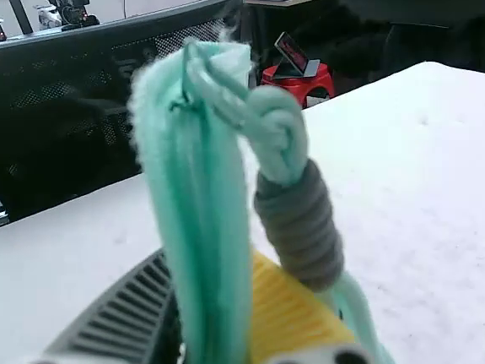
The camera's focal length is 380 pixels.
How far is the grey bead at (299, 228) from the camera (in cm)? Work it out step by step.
Real size ≈ 3.2 cm
Edge pixels: (288, 187), (317, 290)
Size in pixels = √((317 - 288)² + (290 - 187)²) = 107 px
Distance from the camera = focal length · real size / size in pixels = 380 · 3.2 / 107 = 11.4 cm
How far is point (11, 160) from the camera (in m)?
0.570
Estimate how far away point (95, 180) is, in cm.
63.4
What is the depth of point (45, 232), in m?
0.426
